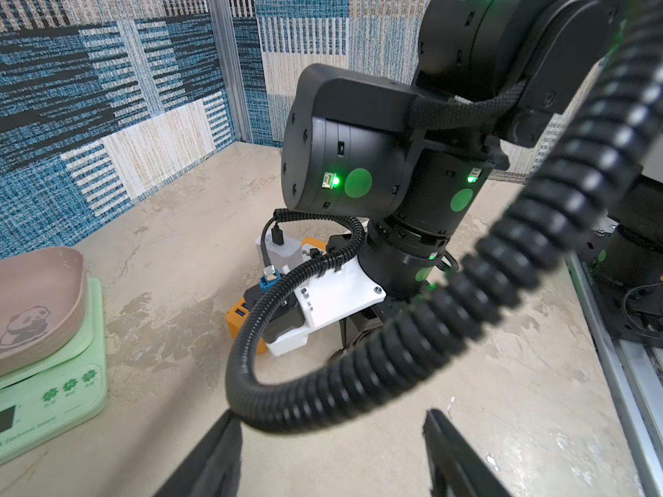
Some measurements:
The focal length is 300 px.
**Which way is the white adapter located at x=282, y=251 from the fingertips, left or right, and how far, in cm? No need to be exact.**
6 centimetres left, roughly.

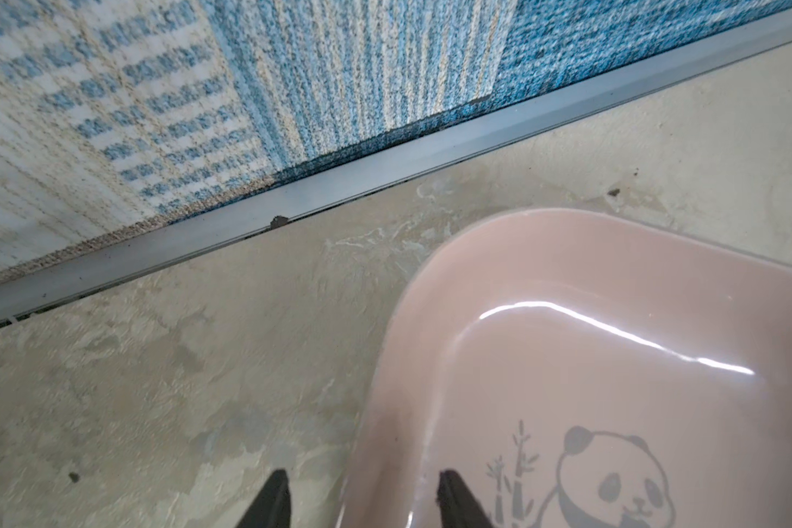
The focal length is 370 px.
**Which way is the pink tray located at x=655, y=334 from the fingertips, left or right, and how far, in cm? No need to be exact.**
10 centimetres right, roughly.

